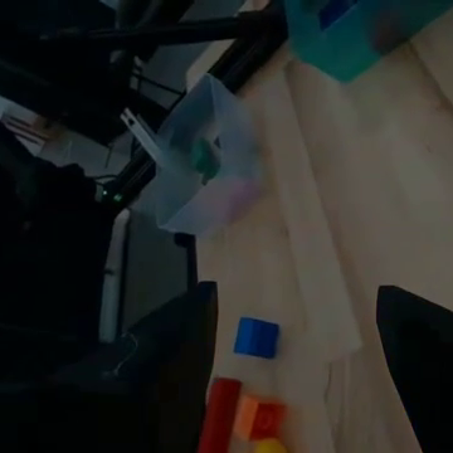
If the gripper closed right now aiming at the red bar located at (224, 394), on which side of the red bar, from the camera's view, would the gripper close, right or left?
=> right
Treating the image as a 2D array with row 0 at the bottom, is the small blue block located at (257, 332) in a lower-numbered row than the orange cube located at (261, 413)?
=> no
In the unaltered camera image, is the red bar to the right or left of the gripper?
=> left
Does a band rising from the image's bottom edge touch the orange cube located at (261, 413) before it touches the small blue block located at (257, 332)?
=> yes
